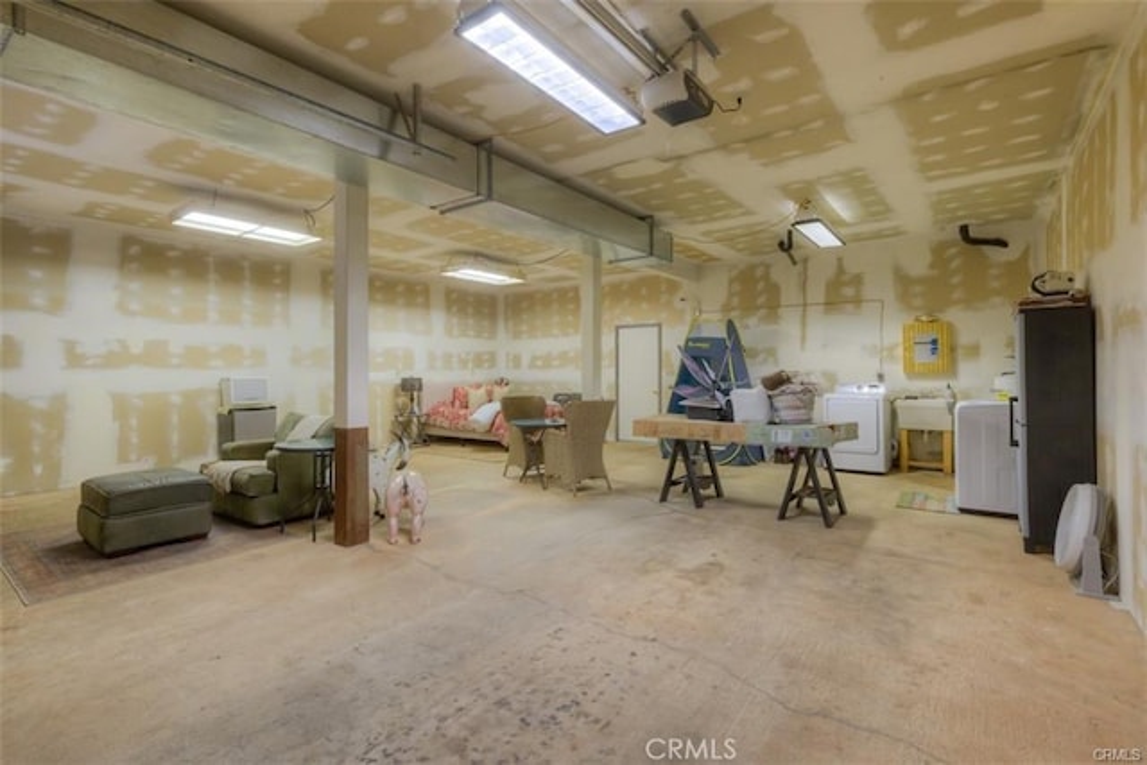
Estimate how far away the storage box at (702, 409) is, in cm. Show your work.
Edge pixels: (684, 410), (726, 410)
True span ≈ 34.3 cm
Apparent span = 726 - 684 = 42 px
Focal length ≈ 550 px
Depth = focal length * true span / apparent span = 550 * 34.3 / 42 = 449.2 cm
